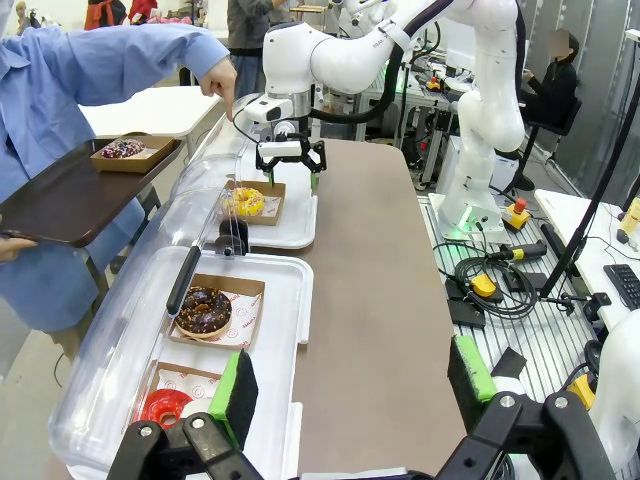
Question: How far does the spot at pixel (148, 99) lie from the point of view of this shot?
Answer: about 135.6 cm

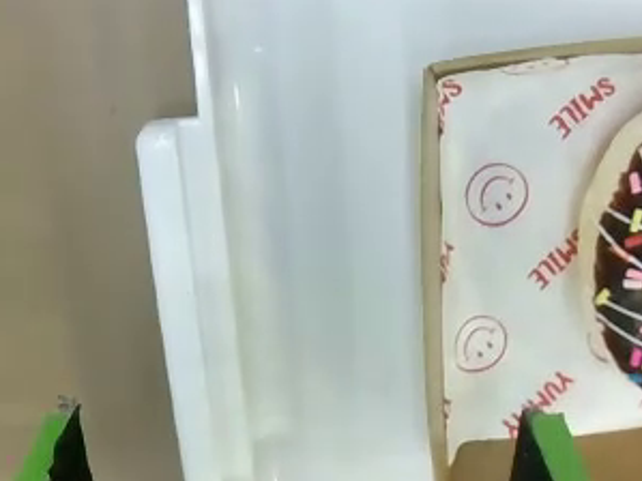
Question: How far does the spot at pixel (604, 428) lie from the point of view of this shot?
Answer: about 24.3 cm

